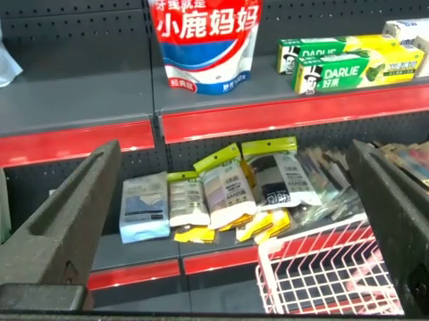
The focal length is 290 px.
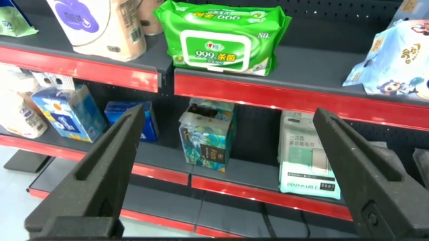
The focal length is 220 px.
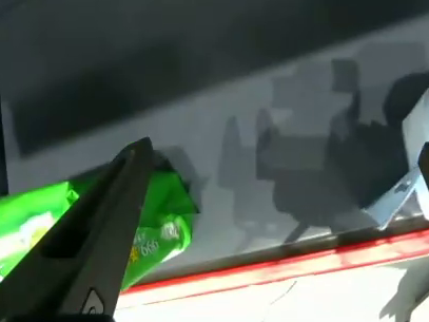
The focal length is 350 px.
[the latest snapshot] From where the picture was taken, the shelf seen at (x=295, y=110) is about 258 mm away.
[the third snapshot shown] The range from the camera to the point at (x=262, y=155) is 263 mm.
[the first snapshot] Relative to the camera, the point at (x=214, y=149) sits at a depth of 859 mm.
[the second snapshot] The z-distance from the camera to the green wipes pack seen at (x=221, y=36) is 345 mm.
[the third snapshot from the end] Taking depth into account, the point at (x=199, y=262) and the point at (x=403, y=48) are 584 mm apart.
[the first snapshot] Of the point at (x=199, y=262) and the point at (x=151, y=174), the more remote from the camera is the point at (x=151, y=174).
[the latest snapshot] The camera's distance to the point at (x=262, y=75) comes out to 274 mm.
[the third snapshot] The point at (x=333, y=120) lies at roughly 246 mm from the camera.
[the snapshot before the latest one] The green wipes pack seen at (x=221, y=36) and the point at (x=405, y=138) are 794 mm apart.
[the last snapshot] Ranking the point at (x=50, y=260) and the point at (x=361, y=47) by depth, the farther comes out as the point at (x=361, y=47).
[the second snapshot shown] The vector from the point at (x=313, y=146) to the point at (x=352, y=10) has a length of 370 mm.
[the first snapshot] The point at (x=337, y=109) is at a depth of 444 mm.
